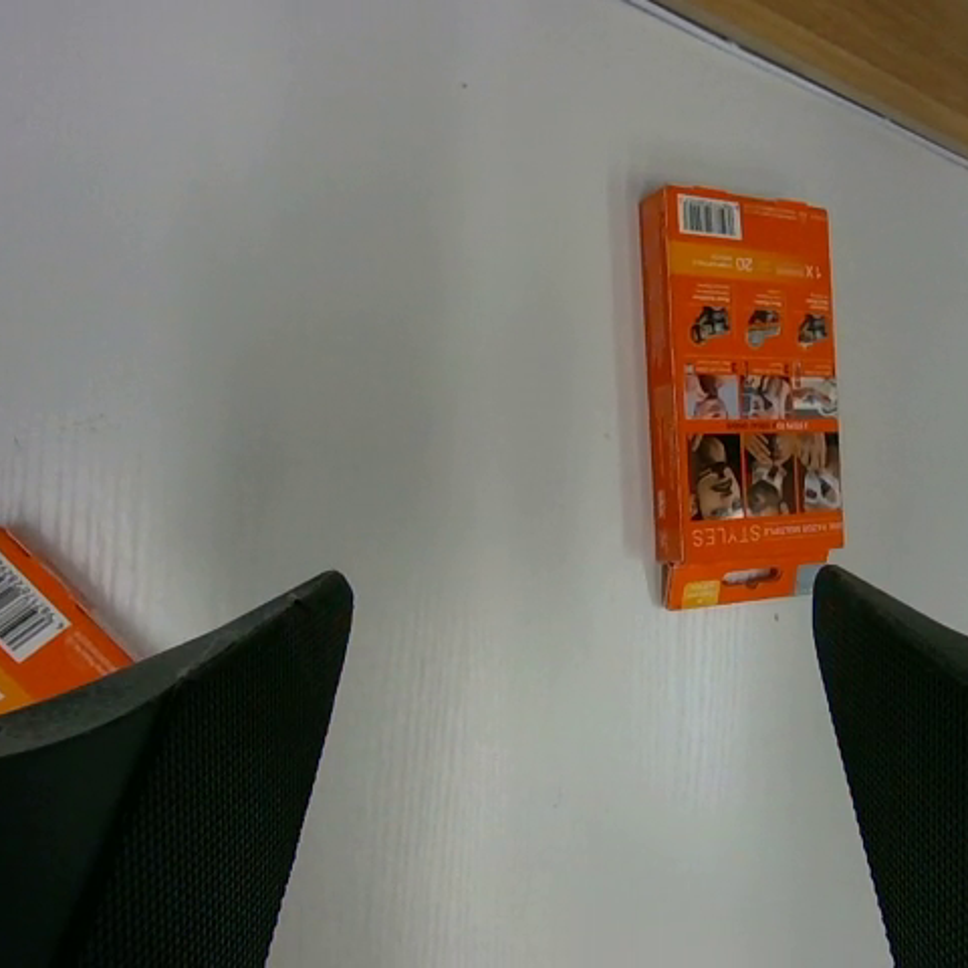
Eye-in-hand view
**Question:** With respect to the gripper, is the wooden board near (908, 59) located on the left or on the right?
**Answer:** Right.

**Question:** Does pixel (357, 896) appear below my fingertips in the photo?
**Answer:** Yes.

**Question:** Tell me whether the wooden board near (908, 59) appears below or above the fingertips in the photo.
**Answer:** Above.

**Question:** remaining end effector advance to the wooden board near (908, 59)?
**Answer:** 15.6 in.

